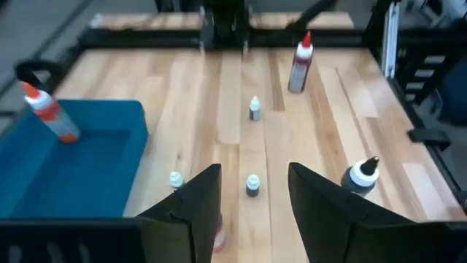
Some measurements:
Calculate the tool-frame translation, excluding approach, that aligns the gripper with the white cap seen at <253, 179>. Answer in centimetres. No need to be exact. 1 cm right / 12 cm down
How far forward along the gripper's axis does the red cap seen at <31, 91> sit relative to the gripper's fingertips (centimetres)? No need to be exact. roughly 25 cm
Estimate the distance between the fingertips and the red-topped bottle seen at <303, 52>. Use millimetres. roughly 383 mm
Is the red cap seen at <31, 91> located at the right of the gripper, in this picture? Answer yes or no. no
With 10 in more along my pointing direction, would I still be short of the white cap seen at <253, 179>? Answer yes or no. no
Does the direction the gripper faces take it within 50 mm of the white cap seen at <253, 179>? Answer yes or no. no
